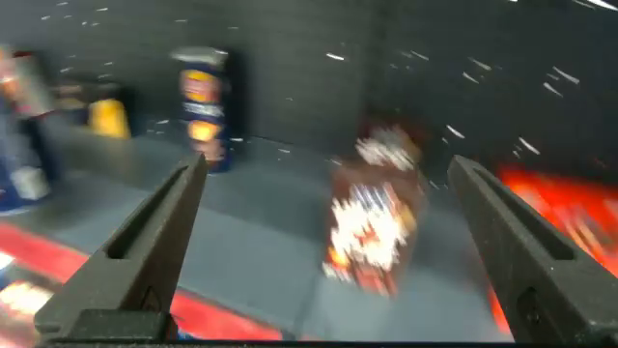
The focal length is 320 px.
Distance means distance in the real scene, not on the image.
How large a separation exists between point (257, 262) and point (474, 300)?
0.855 feet

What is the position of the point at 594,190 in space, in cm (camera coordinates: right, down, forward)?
(42.4, 2.4, 46.9)

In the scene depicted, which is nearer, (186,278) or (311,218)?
(186,278)

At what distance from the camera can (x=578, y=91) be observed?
427mm

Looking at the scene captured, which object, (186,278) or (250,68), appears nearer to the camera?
(186,278)

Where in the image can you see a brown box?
(376, 217)

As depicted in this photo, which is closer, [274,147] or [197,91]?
[197,91]

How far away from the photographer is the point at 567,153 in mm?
474

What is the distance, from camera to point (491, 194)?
0.099 meters

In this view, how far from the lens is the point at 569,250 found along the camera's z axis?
0.078 m

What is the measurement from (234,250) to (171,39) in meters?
0.385

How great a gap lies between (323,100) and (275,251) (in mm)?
260

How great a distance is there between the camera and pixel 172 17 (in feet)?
1.717

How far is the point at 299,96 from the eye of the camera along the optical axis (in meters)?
0.534

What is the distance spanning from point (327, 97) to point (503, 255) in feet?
1.507

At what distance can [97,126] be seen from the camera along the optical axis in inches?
26.06

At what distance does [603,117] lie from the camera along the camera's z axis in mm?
436

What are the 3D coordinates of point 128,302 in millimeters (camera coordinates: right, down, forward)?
(-38, 27, 66)
